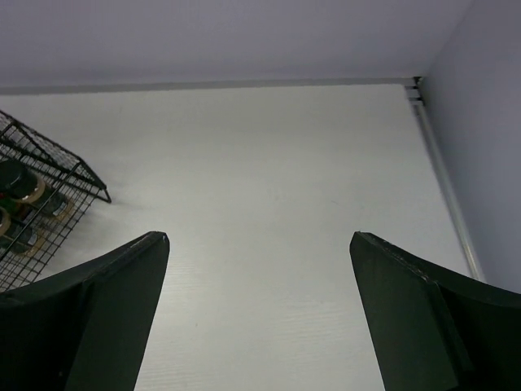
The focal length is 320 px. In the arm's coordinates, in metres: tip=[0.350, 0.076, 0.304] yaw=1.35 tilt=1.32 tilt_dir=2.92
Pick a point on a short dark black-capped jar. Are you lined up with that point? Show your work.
Short dark black-capped jar: at (24, 186)
Spot straight below the gripper: (254, 313)
Offset right in the image ≈ -0.259 m
Offset up in the image ≈ 0.116 m
Image right, in the arm's axes = (cos(yaw), sin(yaw)) = (cos(1.35), sin(1.35)) = (0.219, 0.976)
Image up, in the arm's axes = (-sin(yaw), cos(yaw)) = (-0.976, 0.219)
Move = offset right × image right + offset up × image up = -0.259 × (0.219, 0.976) + 0.116 × (-0.976, 0.219) = (-0.170, -0.227) m
New position = tip + move = (0.350, 0.076) + (-0.170, -0.227) = (0.180, -0.151) m
Distance to move = √((-0.170)² + (-0.227)²) = 0.284 m
Lined up (within 0.02 m)? 0.284 ≥ 0.02, so no
